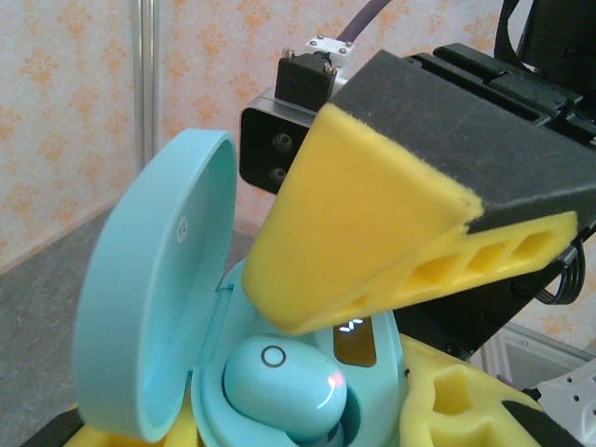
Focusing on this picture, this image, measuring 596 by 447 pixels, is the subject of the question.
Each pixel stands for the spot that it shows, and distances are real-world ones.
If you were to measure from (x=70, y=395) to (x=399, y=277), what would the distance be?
523 millimetres

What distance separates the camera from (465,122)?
0.066m

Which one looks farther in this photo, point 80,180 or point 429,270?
point 80,180

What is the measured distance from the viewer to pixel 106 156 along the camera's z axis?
0.713 meters

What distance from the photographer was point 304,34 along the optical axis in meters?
0.597

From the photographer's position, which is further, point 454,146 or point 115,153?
point 115,153

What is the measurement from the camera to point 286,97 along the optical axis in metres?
0.155

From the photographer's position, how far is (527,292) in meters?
0.111

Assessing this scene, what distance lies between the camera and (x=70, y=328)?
1.694ft

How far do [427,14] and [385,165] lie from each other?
58.6cm

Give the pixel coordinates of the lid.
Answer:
[153,298]

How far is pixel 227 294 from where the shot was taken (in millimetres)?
82

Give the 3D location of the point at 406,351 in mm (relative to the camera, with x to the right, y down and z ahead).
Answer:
(24, 27, 77)

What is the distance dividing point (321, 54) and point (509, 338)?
729 mm

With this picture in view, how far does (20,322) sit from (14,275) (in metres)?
0.100

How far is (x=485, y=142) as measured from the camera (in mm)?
63

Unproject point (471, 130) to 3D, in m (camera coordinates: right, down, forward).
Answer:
(0.032, -0.017, 0.065)

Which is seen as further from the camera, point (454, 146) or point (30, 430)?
point (30, 430)

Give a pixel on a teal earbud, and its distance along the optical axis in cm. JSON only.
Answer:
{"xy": [279, 382], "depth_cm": 6.1}
